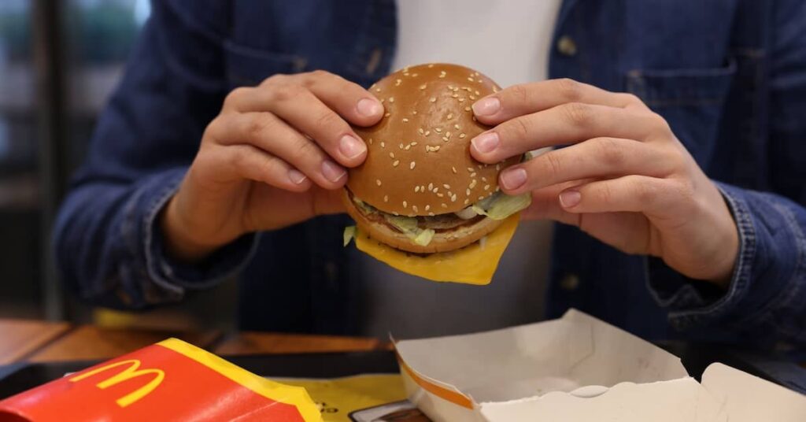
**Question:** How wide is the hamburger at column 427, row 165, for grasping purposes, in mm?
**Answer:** 104 millimeters, roughly.

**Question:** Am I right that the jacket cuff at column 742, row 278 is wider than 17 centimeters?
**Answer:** Nope

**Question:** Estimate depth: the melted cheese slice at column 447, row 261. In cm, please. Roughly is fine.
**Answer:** About 58 centimeters.

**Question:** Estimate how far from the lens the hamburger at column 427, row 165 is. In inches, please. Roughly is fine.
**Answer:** It's roughly 22 inches from the lens.

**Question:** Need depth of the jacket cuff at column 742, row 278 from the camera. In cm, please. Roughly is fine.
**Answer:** 63 centimeters.

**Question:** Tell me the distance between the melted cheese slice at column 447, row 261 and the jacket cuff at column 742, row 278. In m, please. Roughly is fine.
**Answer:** It comes to 0.18 meters.

